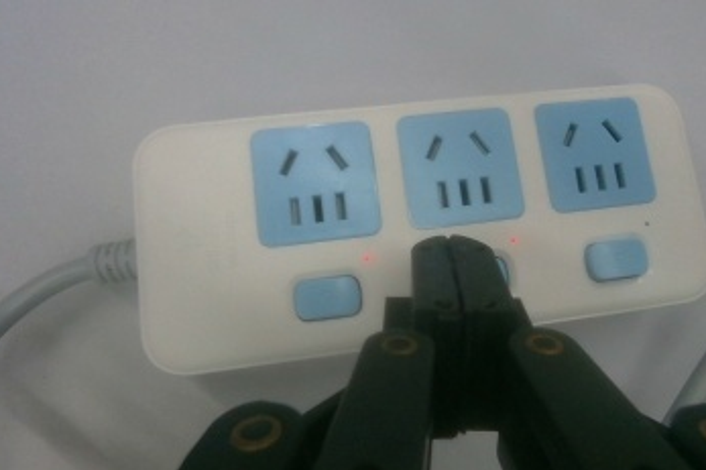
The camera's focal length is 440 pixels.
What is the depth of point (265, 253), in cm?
12.1
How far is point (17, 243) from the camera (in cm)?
14.4
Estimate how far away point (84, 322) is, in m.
0.142
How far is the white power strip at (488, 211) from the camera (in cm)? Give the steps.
Actual size: about 16.4 cm
Opposite edges: (138, 256), (696, 186)
Size in pixels = sqrt((696 - 138)^2 + (256 - 186)^2) = 562 px
Distance = focal length * actual size / size in pixels = 440 * 16.4 / 562 = 12.8 cm
